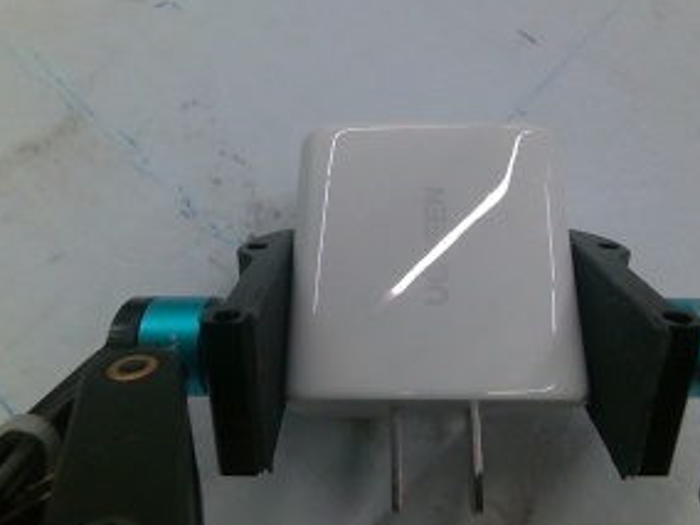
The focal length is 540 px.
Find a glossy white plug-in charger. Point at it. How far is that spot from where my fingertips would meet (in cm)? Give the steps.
Where the fingertips would meet: at (425, 301), depth: about 11.4 cm
Glossy white plug-in charger: at (435, 316), depth: about 7.4 cm
Ahead = object depth - fingertip depth = 7.4 - 11.4 = -4.0 cm
Right of the fingertips: about -0.2 cm
Down from the fingertips: about 0.0 cm
Straight-line distance = sqrt(ahead^2 + right^2 + down^2) = sqrt((-4.0)^2 + (-0.2)^2 + 0.0^2) = 4.0 cm
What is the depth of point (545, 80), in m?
0.132
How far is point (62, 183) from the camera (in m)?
0.125
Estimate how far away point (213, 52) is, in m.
0.137
